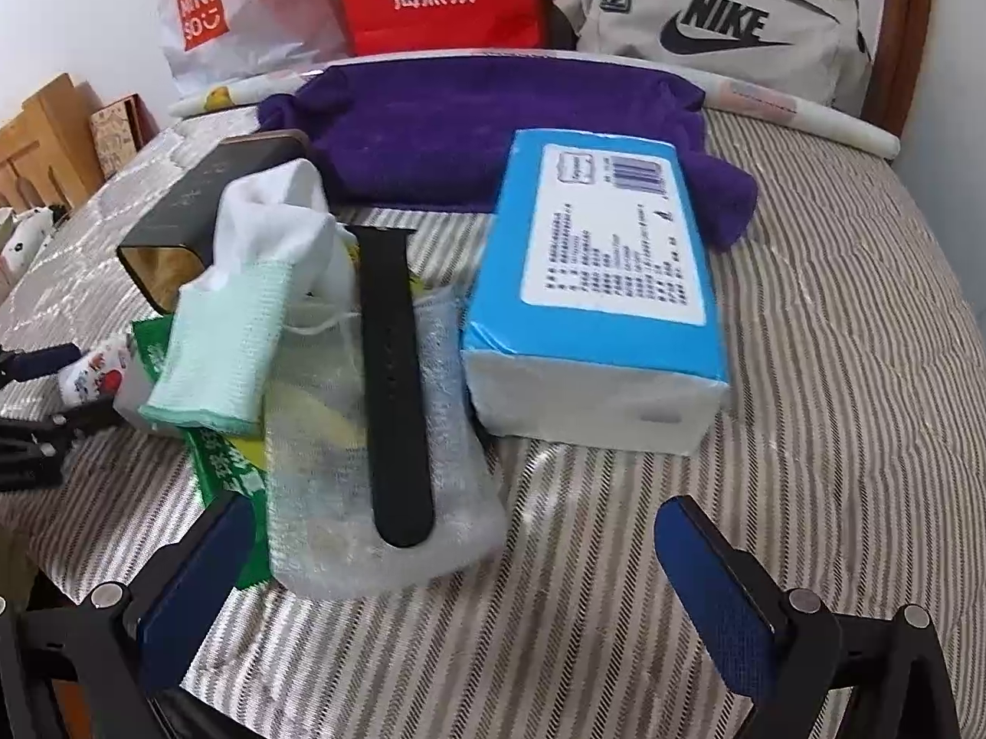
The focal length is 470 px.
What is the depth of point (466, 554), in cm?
14.9
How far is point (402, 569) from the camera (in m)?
0.140
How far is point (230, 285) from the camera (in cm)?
16.1
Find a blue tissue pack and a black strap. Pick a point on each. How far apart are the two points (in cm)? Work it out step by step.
Blue tissue pack: pixel (607, 269), depth ≈ 16.1 cm
Black strap: pixel (392, 377), depth ≈ 16.6 cm
Difference in the image plane ≈ 8.5 cm
Depth difference = 16.6 - 16.1 = 0.5 cm
Straight-line distance = sqrt(difference in the image plane^2 + depth difference^2) = sqrt(8.5^2 + 0.5^2) = 8.5 cm
